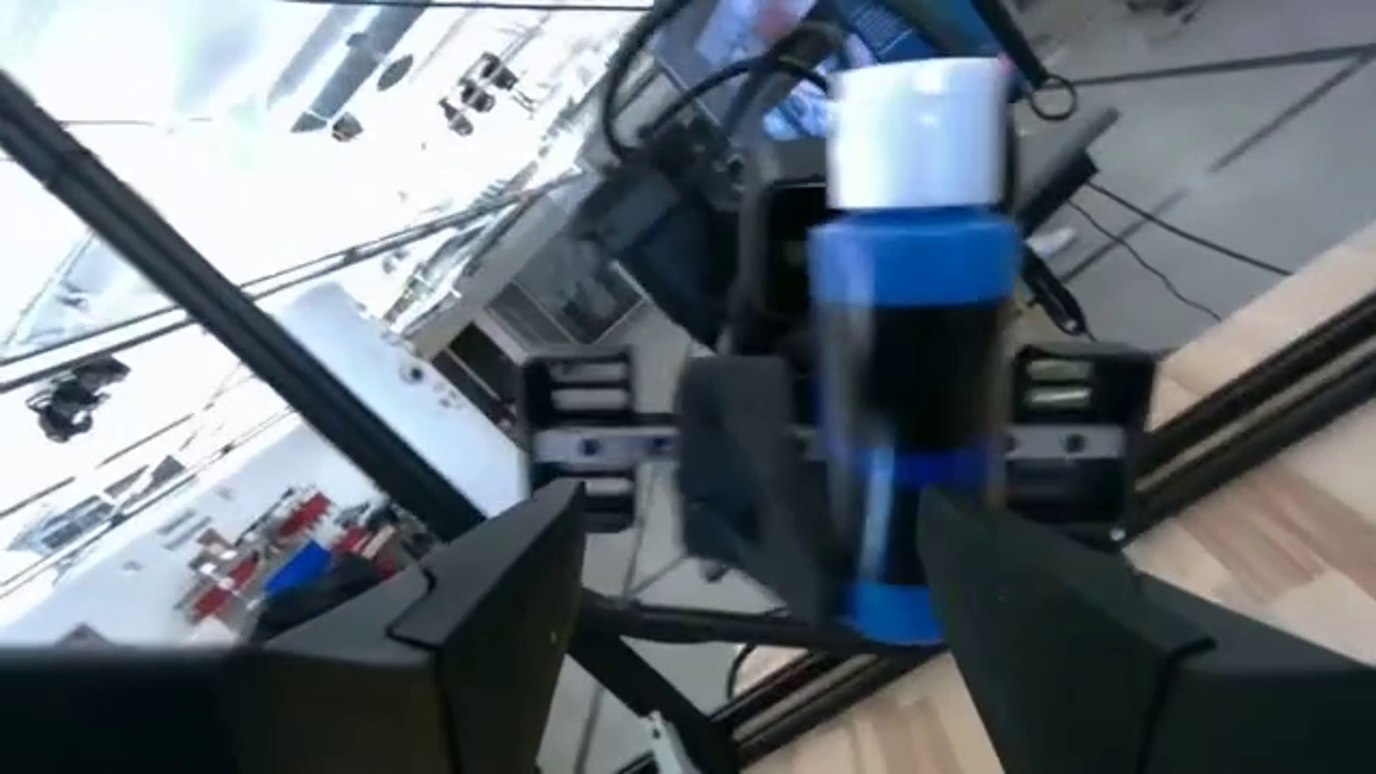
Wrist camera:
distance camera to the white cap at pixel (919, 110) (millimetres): 107
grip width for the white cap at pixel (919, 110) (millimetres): 27
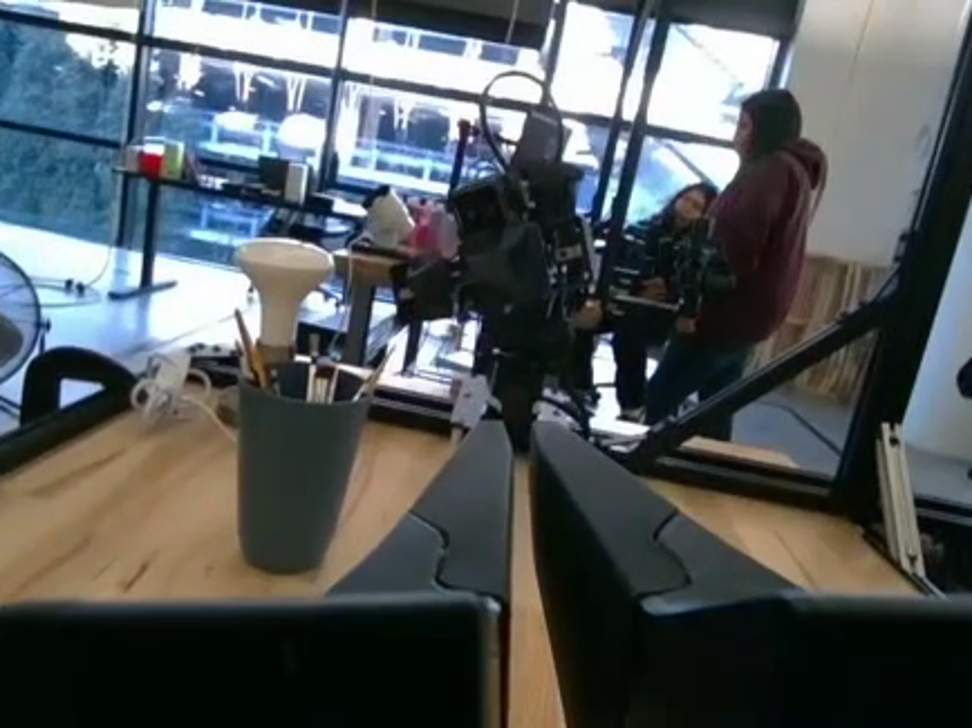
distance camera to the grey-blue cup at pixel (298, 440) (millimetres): 435
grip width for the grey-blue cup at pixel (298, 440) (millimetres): 70
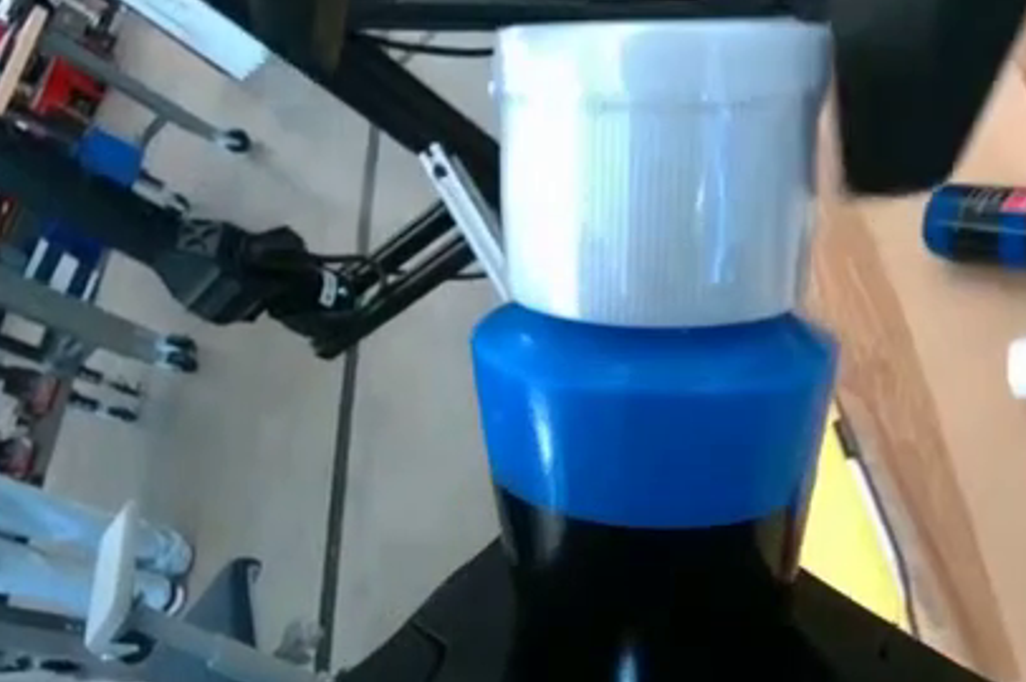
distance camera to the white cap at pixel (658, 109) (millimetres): 58
